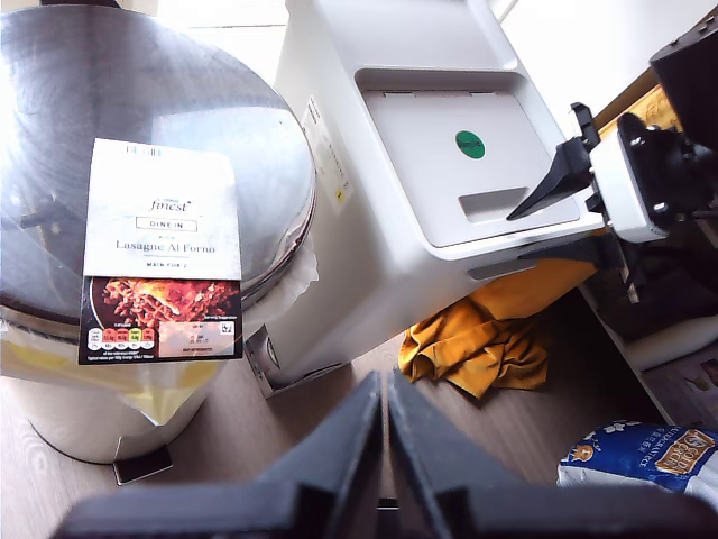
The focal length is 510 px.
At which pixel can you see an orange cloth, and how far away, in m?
(494, 338), 1.295 m

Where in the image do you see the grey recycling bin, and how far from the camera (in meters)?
(370,258), 0.503 meters

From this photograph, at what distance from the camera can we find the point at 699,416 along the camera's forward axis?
117.2 cm

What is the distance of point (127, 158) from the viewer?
34.4 cm

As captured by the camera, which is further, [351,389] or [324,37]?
[351,389]

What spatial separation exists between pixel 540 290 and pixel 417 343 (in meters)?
0.299

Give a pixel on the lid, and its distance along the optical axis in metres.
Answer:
(438, 168), 0.496 metres

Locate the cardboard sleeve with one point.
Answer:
(163, 248)

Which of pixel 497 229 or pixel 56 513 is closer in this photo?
pixel 497 229

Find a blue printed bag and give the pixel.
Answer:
(651, 455)

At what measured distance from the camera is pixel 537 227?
514 mm

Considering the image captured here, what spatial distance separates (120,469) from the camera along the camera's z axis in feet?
2.748

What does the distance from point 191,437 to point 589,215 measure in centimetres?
76.1

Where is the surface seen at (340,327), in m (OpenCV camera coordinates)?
(-0.039, 0.060, 0.629)

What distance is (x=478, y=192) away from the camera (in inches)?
19.79

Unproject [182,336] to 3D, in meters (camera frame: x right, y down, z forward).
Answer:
(-0.114, 0.034, 0.307)

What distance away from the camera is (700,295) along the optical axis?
1.089m

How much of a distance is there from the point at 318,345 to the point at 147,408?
36.5 cm

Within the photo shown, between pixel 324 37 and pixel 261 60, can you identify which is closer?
pixel 324 37

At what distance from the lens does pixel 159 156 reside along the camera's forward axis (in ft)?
1.179

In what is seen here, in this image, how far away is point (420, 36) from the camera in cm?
57.0

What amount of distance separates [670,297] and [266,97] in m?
1.043
